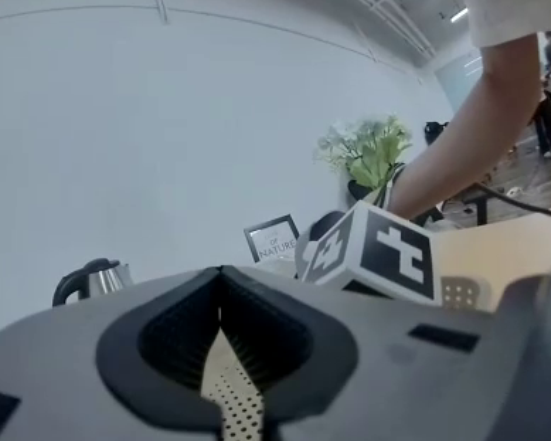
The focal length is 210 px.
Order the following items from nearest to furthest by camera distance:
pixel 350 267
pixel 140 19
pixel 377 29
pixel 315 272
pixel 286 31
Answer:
pixel 350 267 → pixel 315 272 → pixel 140 19 → pixel 286 31 → pixel 377 29

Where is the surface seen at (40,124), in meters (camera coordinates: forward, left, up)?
(0.401, 0.810, 0.293)

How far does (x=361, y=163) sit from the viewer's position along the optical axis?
407 millimetres

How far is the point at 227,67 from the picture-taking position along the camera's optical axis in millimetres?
909

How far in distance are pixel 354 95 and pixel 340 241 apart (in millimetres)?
1974

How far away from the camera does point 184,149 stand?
2.506ft

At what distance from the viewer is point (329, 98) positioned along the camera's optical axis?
4.689 ft

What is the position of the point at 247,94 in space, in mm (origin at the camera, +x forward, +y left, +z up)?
(977, 120, 647)

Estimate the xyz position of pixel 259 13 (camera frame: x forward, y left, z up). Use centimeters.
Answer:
(111.5, 1.0, 148.0)

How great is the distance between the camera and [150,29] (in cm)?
64.4

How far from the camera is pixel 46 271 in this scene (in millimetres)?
445

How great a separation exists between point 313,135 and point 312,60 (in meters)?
0.702

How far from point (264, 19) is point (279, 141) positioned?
3.340 feet

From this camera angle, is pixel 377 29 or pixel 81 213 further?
pixel 377 29

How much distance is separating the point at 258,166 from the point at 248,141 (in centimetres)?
13.2

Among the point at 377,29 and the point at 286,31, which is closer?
the point at 286,31

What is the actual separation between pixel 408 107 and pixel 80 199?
3656mm

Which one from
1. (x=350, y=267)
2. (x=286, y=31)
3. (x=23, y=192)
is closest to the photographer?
(x=350, y=267)

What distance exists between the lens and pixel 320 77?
1411mm

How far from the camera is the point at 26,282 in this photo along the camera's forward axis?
1.308ft

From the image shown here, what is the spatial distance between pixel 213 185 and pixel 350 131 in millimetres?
595

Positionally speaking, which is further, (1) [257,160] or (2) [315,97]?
(2) [315,97]

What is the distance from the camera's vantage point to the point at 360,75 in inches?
72.91
